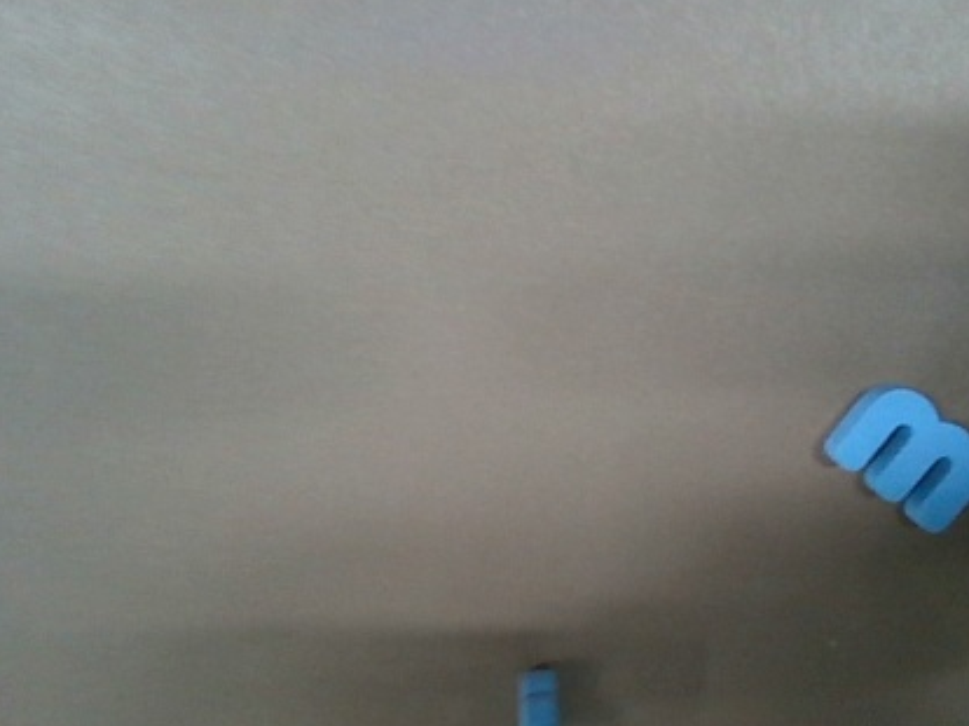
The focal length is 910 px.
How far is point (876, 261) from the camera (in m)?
0.205
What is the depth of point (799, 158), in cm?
19.6
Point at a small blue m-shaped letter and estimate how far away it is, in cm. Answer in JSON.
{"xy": [921, 462], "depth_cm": 21.4}
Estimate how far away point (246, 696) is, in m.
0.221
